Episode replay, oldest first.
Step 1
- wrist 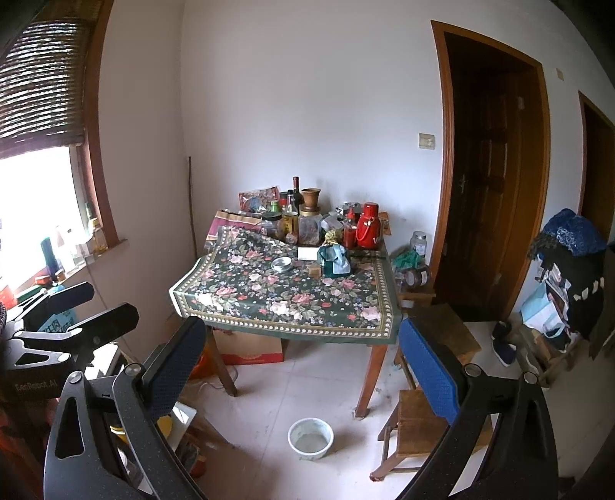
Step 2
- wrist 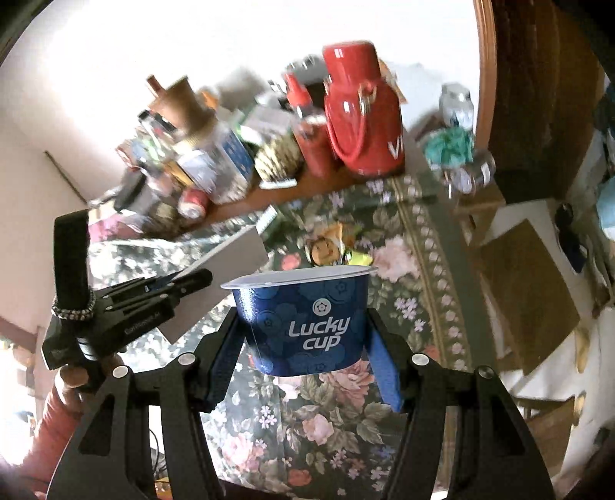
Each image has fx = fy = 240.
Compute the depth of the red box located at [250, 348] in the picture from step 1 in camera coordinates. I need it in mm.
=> The red box located at [250, 348] in the picture from step 1 sits about 1197 mm away.
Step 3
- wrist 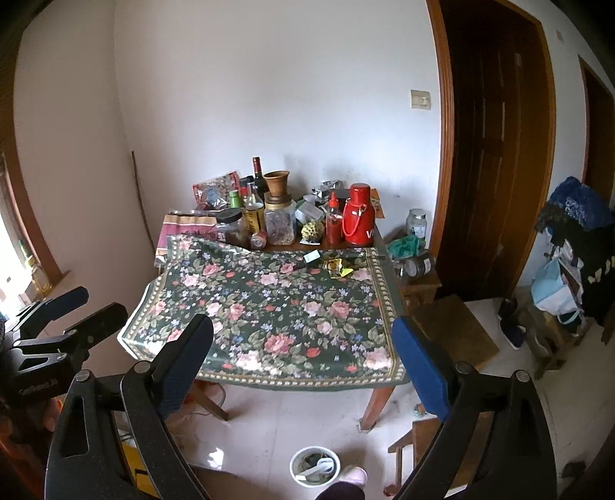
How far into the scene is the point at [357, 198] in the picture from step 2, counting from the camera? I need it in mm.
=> About 304 mm from the camera.
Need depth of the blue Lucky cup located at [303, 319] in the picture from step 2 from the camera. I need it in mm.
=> Close to 96 mm.
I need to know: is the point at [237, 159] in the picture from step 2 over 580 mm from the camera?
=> no
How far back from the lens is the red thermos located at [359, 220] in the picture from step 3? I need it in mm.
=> It's about 667 mm away.
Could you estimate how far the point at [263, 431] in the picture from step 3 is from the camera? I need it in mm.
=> Close to 842 mm.
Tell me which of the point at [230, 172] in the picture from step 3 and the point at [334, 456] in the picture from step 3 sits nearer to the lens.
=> the point at [334, 456] in the picture from step 3
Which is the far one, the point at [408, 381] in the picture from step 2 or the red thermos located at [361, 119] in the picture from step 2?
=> It would be the red thermos located at [361, 119] in the picture from step 2.
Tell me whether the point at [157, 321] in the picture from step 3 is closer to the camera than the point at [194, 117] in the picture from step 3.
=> yes
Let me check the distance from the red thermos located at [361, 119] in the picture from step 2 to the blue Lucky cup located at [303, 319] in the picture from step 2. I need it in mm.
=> Roughly 234 mm in a straight line.
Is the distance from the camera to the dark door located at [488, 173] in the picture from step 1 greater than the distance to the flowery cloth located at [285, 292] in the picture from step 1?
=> yes
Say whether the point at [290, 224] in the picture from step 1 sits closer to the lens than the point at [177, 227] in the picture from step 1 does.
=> yes
